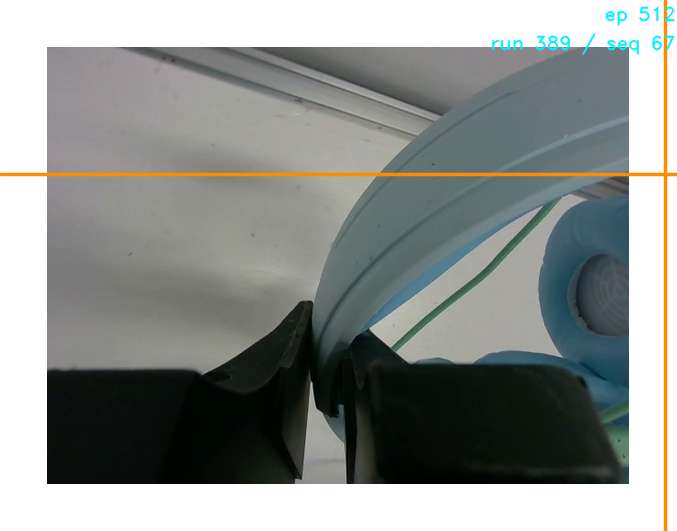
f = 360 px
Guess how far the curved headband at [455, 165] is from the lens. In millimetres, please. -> 83 millimetres
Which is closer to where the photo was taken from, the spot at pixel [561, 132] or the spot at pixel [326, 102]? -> the spot at pixel [561, 132]
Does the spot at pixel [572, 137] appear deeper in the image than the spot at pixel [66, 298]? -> nope
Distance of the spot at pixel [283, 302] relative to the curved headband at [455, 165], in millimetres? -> 358 millimetres
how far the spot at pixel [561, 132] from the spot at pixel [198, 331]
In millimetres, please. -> 389 millimetres
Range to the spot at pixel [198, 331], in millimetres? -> 391 millimetres
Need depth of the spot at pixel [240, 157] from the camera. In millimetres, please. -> 402 millimetres
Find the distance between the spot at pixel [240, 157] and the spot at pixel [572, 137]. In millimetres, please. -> 380 millimetres
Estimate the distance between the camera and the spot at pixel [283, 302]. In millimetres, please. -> 423 millimetres
